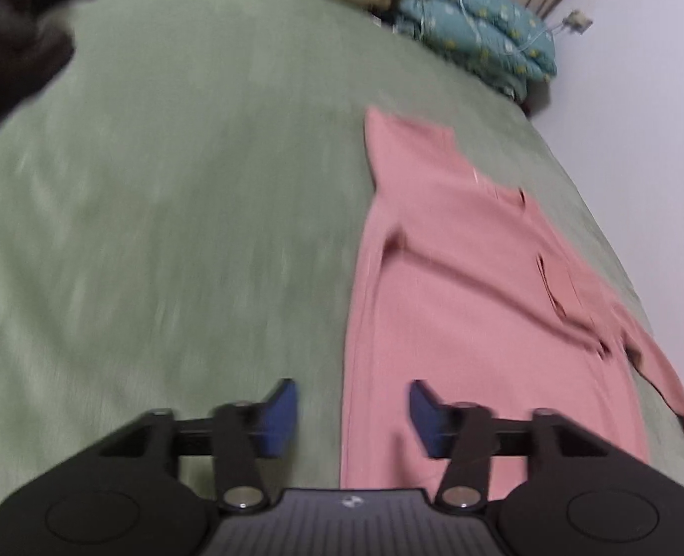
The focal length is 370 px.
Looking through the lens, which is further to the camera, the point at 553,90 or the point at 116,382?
the point at 553,90

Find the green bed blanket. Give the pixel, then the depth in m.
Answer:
(181, 212), 0.215 m

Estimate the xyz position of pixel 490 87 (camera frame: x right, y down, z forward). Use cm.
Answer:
(52.5, -69.1, 113.4)

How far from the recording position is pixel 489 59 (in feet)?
3.426

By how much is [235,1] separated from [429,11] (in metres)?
0.735

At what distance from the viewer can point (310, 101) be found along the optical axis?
38.9 centimetres

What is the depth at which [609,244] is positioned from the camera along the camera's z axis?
0.840 meters

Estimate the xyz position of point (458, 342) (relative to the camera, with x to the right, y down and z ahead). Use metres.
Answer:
(0.082, 0.045, 0.251)

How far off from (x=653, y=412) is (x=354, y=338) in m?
0.520

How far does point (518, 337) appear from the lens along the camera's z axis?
293mm

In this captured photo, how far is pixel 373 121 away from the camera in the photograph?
380mm

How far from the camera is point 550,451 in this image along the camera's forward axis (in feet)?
0.227

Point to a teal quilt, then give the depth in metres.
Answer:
(481, 32), 0.982 metres

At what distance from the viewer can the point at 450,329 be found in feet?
0.839

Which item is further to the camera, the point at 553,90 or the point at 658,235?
the point at 553,90

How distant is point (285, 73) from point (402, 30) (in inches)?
31.17

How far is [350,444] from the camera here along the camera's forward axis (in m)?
0.174

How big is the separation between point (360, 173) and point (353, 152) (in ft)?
0.112
